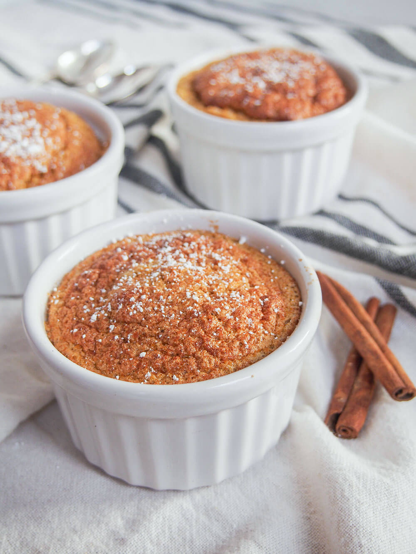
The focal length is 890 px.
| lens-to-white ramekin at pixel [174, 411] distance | 25cm. |
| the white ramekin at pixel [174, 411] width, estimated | 9cm. |
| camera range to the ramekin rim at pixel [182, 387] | 25cm. |
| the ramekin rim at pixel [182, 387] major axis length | 9cm. |
